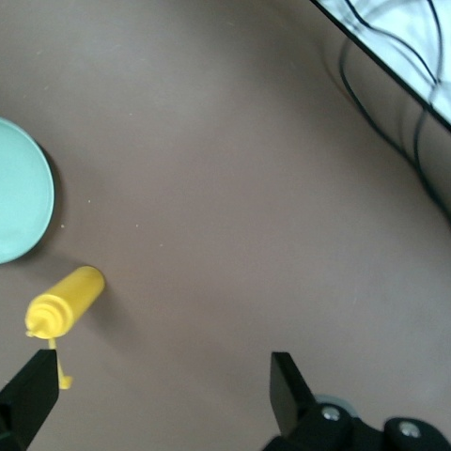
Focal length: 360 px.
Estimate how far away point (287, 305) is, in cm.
50.3
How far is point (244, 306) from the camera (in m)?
0.506
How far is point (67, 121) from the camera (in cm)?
49.3
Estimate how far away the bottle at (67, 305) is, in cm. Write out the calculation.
True size ~ 4.6 cm
Opposite edges: (48, 290), (80, 316)
Size in the image = sqrt((80 - 48)**2 + (316 - 290)**2) = 41 px
Distance from the camera = focal length * true size / size in the image = 360 * 4.6 / 41 = 40.4 cm
